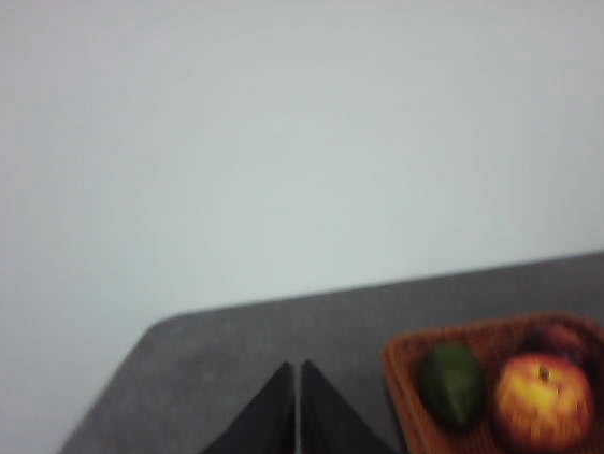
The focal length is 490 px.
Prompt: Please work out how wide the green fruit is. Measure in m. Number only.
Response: 0.05

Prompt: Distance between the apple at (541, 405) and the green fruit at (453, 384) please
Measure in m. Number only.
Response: 0.07

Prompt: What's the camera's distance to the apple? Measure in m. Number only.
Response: 0.34

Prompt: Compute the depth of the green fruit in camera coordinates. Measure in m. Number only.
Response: 0.40

